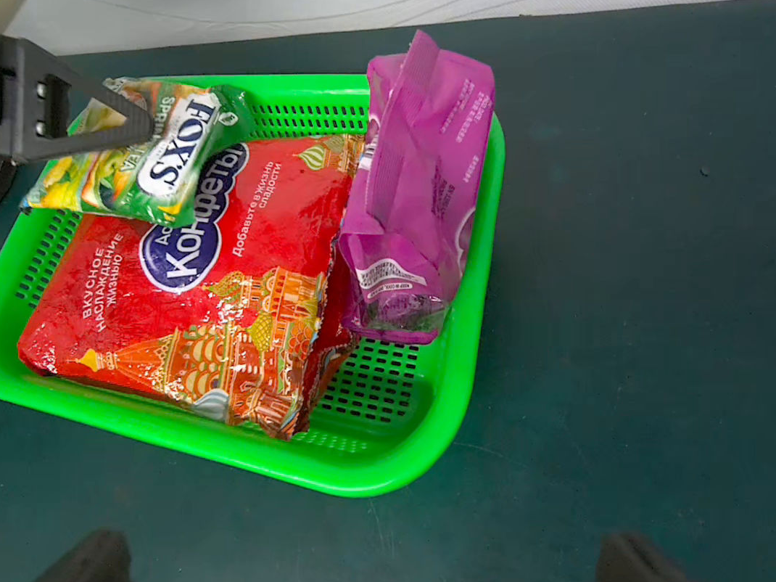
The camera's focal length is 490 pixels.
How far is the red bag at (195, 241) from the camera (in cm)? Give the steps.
Actual span ≈ 17.7 cm
Edge pixels: (156, 397), (219, 152)
Span in pixels = √((219 − 156)² + (397 − 152)²) = 253 px
Depth = focal length × actual span / span in pixels = 490 × 17.7 / 253 = 34.3 cm
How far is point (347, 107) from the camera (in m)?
0.392
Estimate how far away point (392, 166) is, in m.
0.257
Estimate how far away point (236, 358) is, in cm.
32.6
